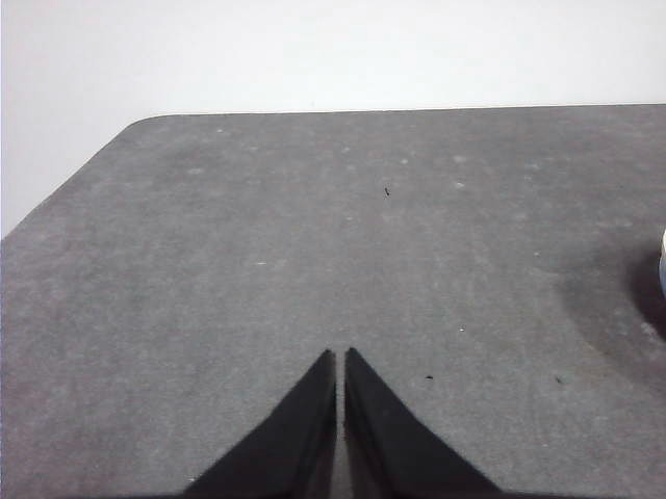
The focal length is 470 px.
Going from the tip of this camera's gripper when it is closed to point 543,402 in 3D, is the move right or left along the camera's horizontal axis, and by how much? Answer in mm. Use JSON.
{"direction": "right", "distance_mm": 108}

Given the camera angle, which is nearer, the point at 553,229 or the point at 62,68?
the point at 553,229

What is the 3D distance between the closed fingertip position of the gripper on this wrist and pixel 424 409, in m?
0.15

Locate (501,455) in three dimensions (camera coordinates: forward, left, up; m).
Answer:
(0.229, -0.077, -0.100)

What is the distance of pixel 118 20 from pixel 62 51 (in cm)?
9.1

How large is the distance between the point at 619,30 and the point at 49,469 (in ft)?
2.59

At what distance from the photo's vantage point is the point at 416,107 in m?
0.70

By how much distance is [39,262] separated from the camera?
0.37 metres

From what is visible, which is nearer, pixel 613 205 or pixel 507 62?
pixel 613 205

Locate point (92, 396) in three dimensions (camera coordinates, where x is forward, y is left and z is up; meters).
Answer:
(0.262, 0.137, -0.081)

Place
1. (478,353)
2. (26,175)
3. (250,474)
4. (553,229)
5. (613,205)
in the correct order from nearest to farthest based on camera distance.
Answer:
(250,474), (478,353), (553,229), (613,205), (26,175)

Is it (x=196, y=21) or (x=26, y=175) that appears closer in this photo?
(x=196, y=21)

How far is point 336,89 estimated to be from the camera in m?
0.68

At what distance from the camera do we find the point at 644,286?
13.38 inches

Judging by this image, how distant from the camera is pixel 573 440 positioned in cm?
23.6

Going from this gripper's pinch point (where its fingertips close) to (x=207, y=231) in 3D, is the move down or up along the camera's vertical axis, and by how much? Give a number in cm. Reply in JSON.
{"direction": "up", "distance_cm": 4.6}

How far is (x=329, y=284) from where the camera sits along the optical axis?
1.135 ft

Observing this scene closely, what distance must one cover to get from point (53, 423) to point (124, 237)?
190mm

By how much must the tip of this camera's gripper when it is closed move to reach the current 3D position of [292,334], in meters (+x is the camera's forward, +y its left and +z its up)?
(0.179, 0.032, -0.024)

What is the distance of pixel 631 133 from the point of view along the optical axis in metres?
0.60

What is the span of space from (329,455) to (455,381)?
0.580 feet

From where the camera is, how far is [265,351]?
28.9 cm

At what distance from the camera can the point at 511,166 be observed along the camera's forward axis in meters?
0.52

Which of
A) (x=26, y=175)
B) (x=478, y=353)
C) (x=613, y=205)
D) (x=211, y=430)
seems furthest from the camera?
(x=26, y=175)

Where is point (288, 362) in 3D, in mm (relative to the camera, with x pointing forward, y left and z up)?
(282, 31, -67)

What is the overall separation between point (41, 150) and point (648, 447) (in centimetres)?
80.2

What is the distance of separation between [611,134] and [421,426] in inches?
25.18
